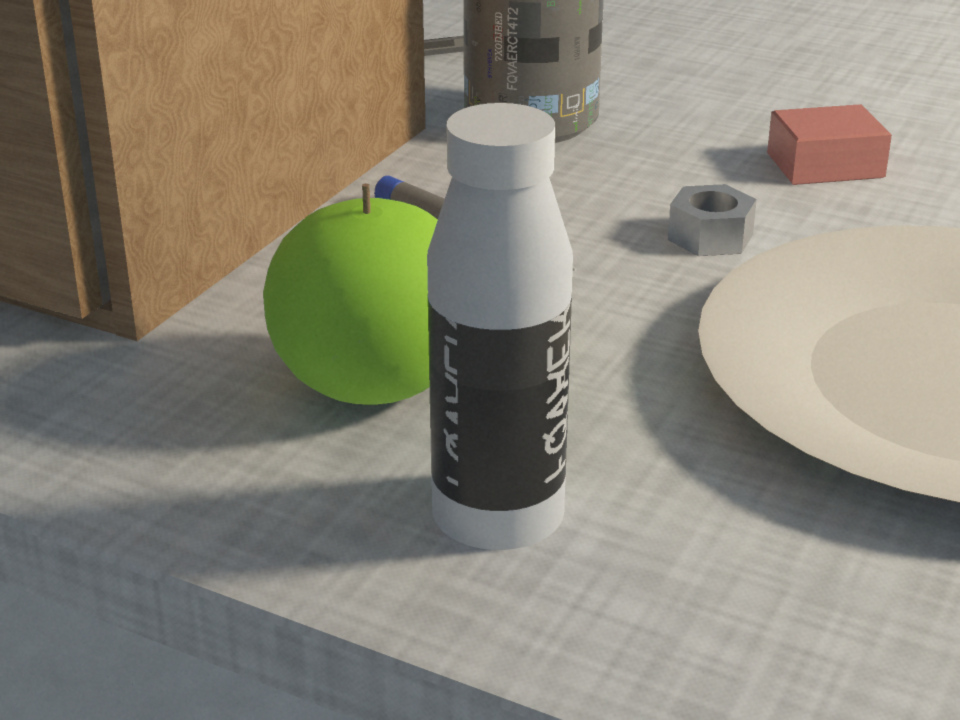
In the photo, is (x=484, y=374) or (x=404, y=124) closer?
(x=484, y=374)

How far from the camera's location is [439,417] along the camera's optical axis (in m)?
0.47

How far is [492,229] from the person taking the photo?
0.43m

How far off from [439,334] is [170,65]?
182 mm

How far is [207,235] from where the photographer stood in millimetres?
619

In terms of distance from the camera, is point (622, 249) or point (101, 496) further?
point (622, 249)

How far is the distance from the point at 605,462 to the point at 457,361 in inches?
3.64

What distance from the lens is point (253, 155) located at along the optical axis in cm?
63.5

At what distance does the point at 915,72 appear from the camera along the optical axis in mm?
829

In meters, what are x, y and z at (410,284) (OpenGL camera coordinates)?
(-0.023, 0.025, -0.517)

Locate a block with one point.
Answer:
(828, 144)

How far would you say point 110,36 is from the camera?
1.764 feet

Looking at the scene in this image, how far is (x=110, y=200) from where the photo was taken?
1.854 feet

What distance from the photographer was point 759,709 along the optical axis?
1.402 ft

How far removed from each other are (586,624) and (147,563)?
0.14 m

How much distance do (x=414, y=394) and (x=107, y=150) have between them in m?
0.14

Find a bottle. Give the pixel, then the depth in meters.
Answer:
(499,332), 0.446 meters

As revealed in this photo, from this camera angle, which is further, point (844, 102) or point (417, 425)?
point (844, 102)

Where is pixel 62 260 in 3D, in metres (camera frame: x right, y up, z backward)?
(-0.152, 0.036, -0.574)
